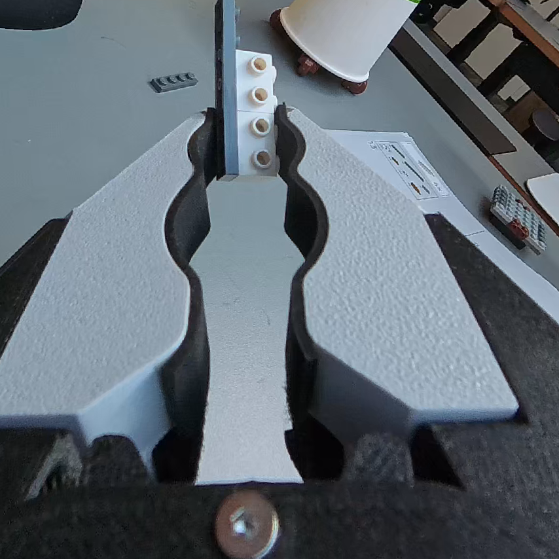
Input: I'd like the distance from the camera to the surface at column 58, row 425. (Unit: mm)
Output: Estimated at 68 mm.
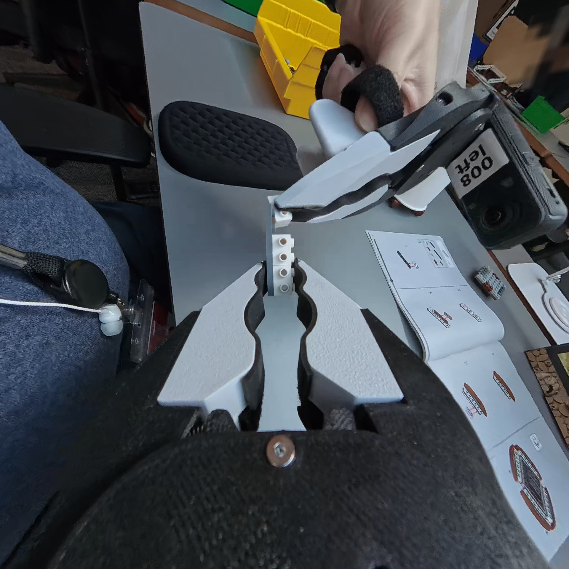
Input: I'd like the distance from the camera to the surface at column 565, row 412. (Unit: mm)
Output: Estimated at 318 mm.
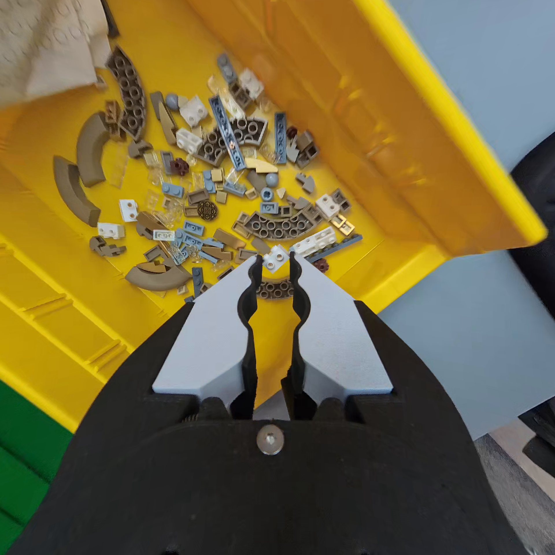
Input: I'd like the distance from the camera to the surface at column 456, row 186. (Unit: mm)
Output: Estimated at 91 mm.
